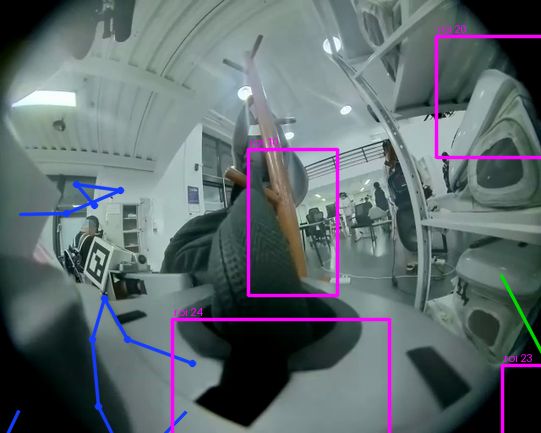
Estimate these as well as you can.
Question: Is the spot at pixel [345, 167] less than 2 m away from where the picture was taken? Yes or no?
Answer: no

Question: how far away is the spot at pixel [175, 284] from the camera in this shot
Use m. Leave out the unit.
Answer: 0.13

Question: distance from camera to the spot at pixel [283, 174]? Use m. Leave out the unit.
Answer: 0.20

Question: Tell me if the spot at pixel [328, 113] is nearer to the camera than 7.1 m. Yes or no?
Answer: yes

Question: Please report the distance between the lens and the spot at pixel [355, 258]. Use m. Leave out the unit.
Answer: 1.91

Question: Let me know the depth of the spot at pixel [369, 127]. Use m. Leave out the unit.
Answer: 4.00

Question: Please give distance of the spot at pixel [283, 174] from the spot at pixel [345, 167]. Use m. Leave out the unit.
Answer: 6.07

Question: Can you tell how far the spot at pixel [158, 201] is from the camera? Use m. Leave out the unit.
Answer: 2.12

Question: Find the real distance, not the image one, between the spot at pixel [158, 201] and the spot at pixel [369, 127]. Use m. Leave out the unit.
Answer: 7.66

